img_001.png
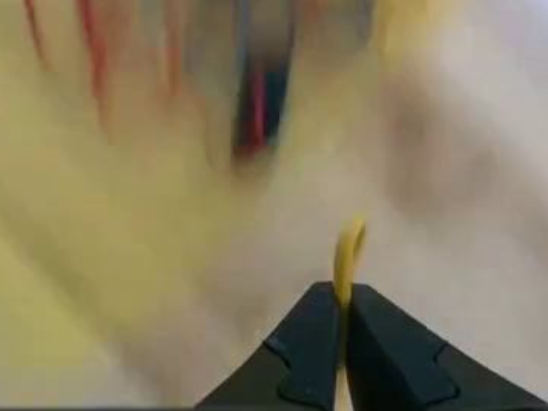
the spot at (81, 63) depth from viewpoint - 0.23 m.
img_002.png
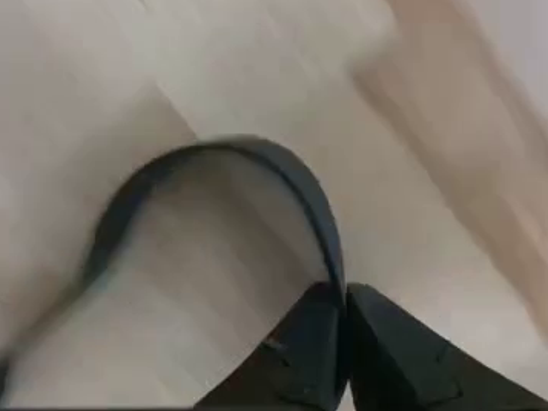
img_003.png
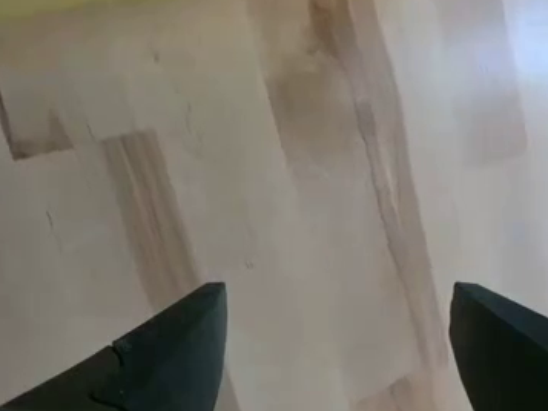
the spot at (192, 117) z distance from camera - 0.18 m.
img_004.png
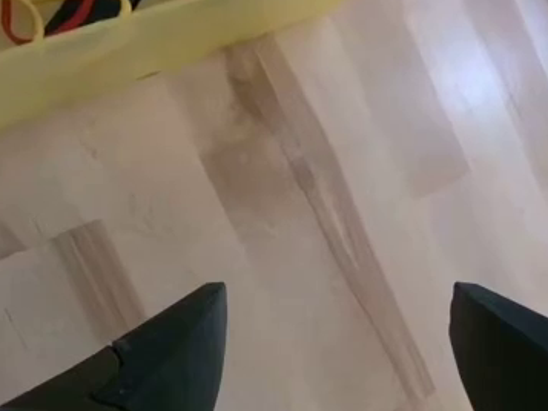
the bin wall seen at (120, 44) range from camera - 0.15 m.
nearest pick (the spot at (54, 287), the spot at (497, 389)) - The spot at (497, 389).
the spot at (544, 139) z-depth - 0.28 m.
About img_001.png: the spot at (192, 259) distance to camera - 0.22 m.
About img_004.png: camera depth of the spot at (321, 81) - 0.23 m.
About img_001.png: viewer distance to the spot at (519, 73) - 0.23 m.
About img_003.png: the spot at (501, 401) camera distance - 0.08 m.
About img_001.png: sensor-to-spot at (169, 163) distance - 0.22 m.
